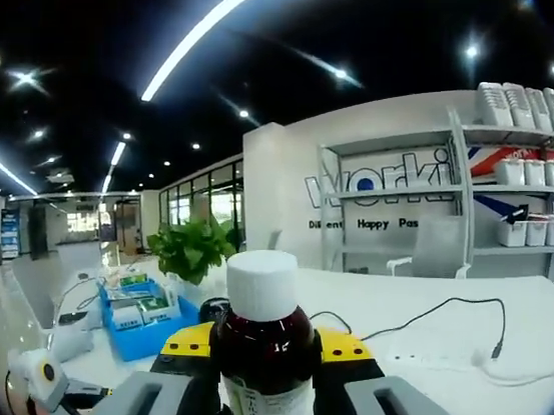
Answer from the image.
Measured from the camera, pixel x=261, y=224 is 3282 mm away.
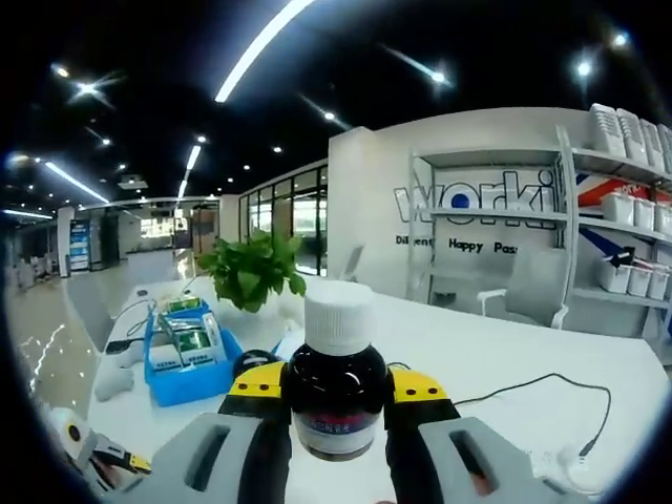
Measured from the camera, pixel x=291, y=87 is 1990 mm away.
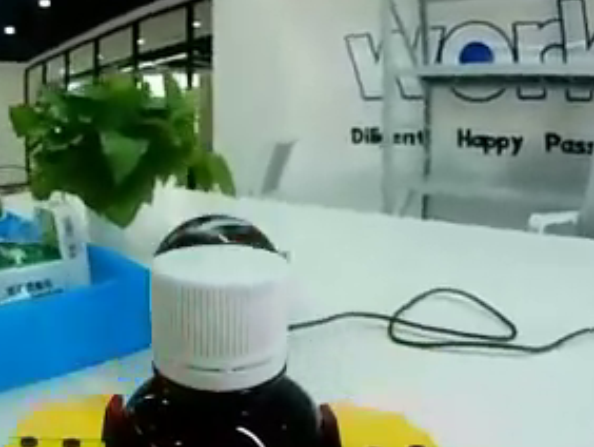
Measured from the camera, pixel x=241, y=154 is 3211 mm away.
